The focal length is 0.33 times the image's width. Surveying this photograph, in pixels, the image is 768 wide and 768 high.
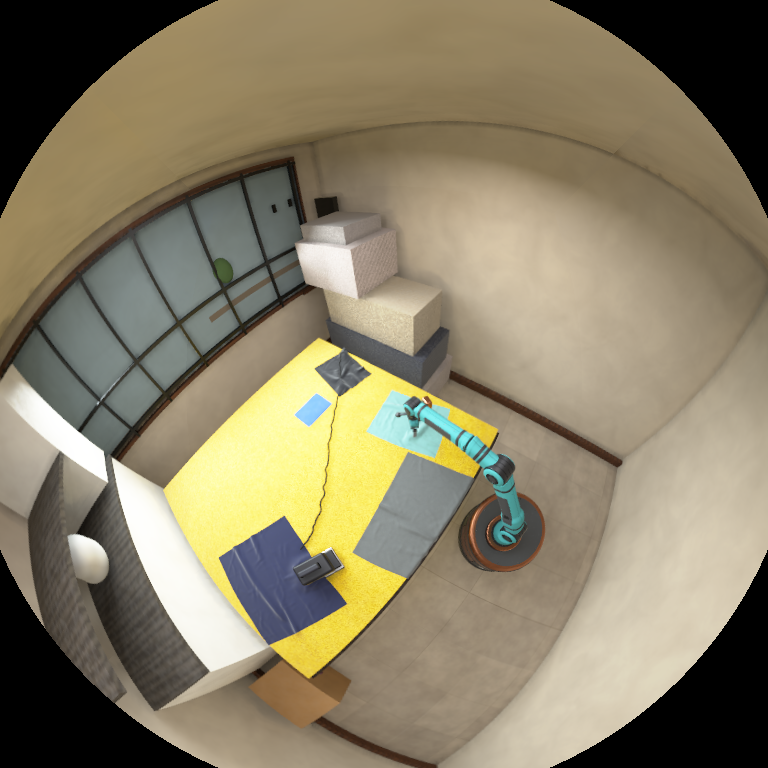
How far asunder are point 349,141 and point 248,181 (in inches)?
36.11

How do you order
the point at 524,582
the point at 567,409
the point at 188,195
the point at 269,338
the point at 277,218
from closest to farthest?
the point at 188,195 < the point at 524,582 < the point at 277,218 < the point at 567,409 < the point at 269,338

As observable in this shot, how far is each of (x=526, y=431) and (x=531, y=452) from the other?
0.24 meters

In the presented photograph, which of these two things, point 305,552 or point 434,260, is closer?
point 305,552

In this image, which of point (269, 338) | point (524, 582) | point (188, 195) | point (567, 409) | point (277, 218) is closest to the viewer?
point (188, 195)

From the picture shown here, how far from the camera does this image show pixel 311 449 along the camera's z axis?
5.094 ft

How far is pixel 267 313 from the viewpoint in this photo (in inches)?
89.33

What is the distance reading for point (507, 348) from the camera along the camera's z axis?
207.9 centimetres

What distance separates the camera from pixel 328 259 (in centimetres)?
178.8

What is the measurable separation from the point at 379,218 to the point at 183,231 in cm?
158.2

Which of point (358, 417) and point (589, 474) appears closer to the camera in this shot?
point (358, 417)

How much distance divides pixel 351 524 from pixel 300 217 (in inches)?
101.40

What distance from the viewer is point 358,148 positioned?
57.33 inches

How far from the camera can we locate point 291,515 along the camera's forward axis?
1278mm

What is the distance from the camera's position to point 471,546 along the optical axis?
4.417 ft

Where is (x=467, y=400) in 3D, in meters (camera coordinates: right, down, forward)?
(0.888, 0.175, 2.577)

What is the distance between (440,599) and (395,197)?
10.620 feet

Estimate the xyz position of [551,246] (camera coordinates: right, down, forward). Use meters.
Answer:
(1.118, -0.918, 1.246)

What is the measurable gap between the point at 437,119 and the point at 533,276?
130.2 cm

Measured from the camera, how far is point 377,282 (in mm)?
2018

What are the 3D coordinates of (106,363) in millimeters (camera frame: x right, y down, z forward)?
(-2102, -155, 1062)

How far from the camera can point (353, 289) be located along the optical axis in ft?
6.14

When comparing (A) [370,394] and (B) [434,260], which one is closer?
(A) [370,394]
